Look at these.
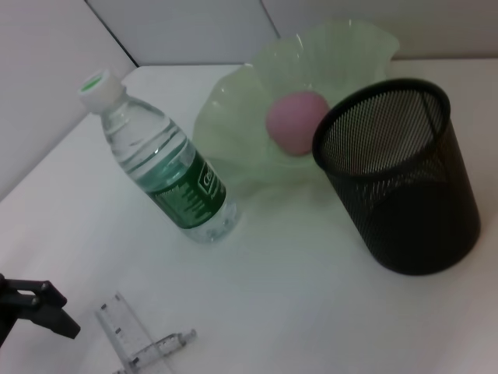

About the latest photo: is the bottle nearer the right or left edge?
left

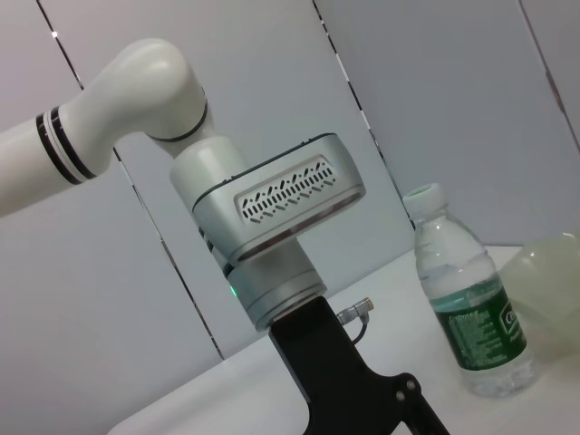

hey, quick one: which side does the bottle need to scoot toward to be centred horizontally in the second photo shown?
left

